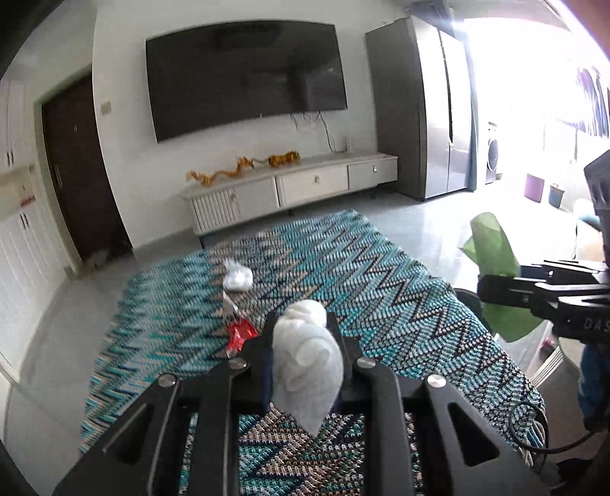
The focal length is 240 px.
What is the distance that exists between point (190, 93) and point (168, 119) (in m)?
0.236

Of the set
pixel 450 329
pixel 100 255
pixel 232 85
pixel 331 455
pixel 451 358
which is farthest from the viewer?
pixel 100 255

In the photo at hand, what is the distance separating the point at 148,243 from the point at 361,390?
6.566ft

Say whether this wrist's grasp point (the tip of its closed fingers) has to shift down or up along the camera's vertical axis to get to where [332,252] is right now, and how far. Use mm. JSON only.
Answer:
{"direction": "up", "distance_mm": 42}

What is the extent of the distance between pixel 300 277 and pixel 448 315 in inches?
9.64

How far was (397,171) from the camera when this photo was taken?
199.7 cm

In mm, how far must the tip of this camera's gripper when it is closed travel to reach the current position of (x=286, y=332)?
38

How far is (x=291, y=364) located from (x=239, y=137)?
5.921 feet

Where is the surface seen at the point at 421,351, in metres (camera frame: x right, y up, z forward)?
(0.145, -0.114, 0.240)

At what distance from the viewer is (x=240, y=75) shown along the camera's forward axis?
1277mm

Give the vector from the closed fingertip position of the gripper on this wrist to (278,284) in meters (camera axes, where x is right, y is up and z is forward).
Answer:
(-0.038, -0.012, 0.255)

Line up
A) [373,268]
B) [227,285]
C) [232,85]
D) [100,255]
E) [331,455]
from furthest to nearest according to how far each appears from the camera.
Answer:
[100,255] > [232,85] > [373,268] > [227,285] > [331,455]

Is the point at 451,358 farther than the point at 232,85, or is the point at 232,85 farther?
the point at 232,85

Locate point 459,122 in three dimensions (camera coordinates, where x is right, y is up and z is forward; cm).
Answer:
(153.7, 130.7, 161.9)

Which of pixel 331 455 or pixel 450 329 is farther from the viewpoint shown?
pixel 450 329

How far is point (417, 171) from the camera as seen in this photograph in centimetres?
178.1

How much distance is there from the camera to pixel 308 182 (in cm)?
167.9

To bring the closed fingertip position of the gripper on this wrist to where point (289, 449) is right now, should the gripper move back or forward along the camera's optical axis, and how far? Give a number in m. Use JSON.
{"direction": "forward", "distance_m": 0.036}

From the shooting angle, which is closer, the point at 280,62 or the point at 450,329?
the point at 450,329

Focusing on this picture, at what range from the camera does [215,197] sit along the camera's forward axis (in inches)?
56.09

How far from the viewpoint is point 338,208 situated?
1871mm

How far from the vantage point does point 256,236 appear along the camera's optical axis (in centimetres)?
53.6

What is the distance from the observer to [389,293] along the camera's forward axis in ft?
1.094

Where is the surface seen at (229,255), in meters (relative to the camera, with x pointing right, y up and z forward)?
(-0.153, 0.002, 0.479)

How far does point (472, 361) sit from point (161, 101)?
1902 mm

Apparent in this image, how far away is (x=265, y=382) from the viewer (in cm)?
7.2

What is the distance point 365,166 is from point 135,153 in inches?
71.78
